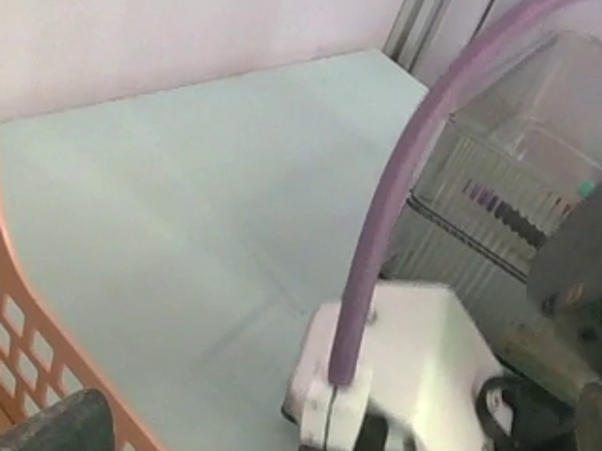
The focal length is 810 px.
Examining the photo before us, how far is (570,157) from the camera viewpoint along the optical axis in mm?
487

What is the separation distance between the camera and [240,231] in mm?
522

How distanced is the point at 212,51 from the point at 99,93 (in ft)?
0.33

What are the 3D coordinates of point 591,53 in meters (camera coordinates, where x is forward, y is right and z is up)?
(0.497, 0.178, 0.104)

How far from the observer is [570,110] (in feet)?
1.61

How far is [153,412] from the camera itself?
1.305 ft

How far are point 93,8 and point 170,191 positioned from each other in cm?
12.5

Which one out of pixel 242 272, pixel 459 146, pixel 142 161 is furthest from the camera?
pixel 142 161

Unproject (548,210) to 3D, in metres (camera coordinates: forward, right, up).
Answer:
(0.385, 0.119, 0.007)

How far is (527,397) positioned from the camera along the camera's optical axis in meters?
0.26

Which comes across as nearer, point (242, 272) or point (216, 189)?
point (242, 272)

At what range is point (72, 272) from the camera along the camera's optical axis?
0.45 m

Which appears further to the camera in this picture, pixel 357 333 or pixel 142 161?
pixel 142 161

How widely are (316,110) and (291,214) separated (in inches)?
5.64

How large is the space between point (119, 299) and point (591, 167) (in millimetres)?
286

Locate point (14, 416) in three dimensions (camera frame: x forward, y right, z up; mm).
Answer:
(362, -127, -85)

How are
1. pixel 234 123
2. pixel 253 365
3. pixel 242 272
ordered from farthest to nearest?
pixel 234 123 > pixel 242 272 > pixel 253 365

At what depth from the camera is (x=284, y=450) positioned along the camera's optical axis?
15.90 inches

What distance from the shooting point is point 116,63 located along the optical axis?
58.1 cm

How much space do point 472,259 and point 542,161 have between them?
0.387 ft

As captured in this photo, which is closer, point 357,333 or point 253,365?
point 357,333

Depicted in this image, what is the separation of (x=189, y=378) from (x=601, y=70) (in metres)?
0.31

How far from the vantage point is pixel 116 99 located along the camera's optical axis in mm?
604
